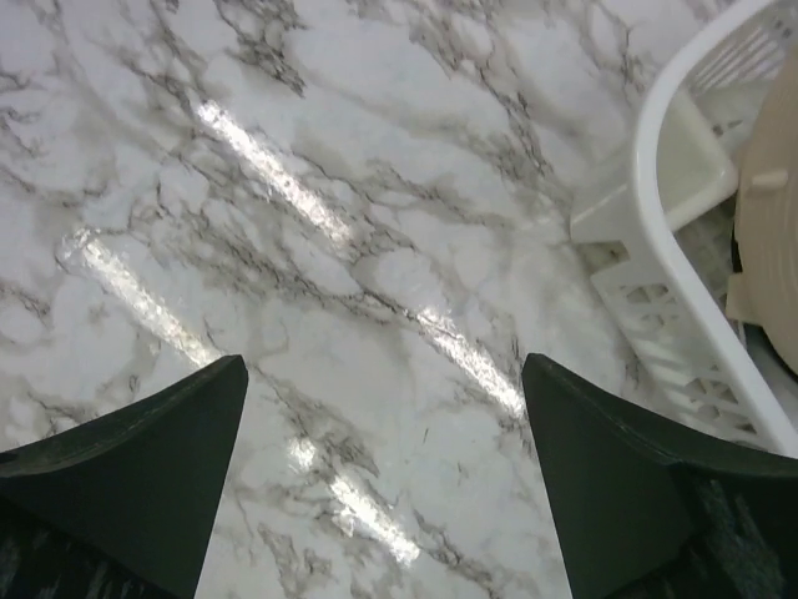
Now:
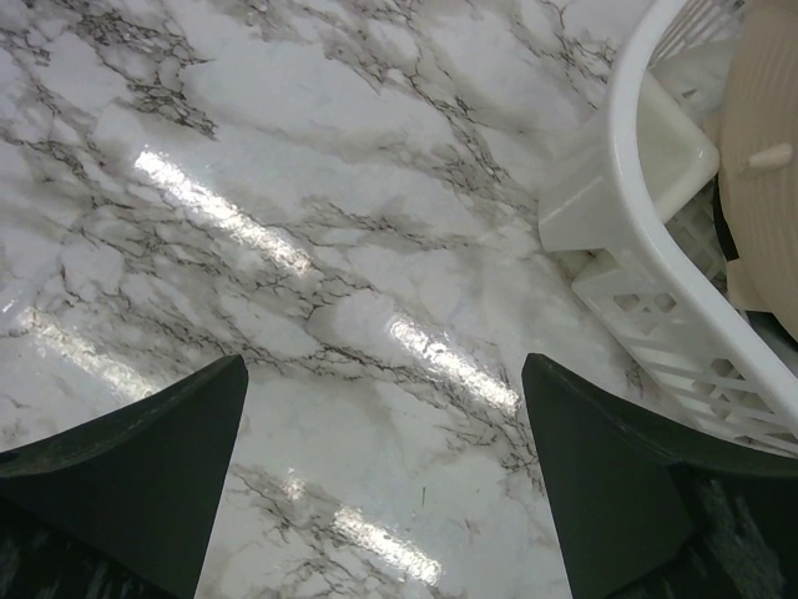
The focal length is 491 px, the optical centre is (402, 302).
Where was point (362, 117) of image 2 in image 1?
[431, 98]
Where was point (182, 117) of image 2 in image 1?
[278, 73]
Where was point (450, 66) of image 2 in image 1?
[518, 65]
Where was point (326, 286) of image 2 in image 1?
[374, 239]
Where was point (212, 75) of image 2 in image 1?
[309, 40]
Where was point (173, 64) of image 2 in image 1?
[279, 26]
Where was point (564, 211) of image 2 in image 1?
[593, 207]
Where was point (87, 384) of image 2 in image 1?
[162, 285]
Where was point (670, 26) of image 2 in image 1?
[706, 57]
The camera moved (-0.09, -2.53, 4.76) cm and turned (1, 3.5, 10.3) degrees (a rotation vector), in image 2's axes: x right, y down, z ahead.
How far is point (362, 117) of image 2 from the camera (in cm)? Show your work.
Match in image 1: (431, 98)
Lens distortion: small
Without the rotation = (431, 98) rotated by (-1, -3.5, -10.3) degrees = (365, 109)
Disparity in y = 109 − 117 = -8 px, too small to triangulate
Estimated depth ≈ 35.3 cm
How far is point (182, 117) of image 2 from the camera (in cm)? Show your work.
Match in image 1: (278, 73)
Lens distortion: small
Without the rotation = (278, 73) rotated by (-1, -3.5, -10.3) degrees = (208, 108)
Disparity in x = 208 − 182 = 26 px
Pixels from centre = 208 − 402 = -194 px
Depth = (focal length × move right − pixels from centre × move ahead) / disparity = (491 × (-0.09) − (-194) × 4.76) / 26 = (-44.19 − (-923.44)) / 26 = 879.25 / 26 = 33.8 cm
